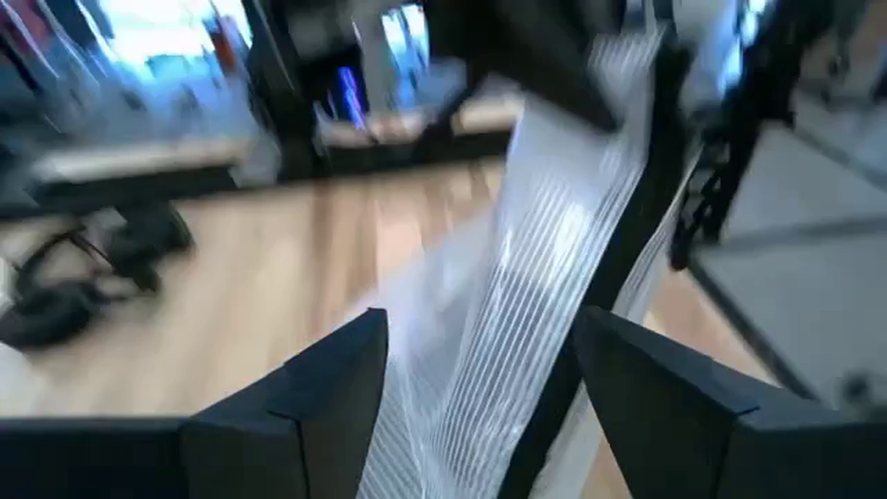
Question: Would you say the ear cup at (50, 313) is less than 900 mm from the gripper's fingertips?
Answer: yes

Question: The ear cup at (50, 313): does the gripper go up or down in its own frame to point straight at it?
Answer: down

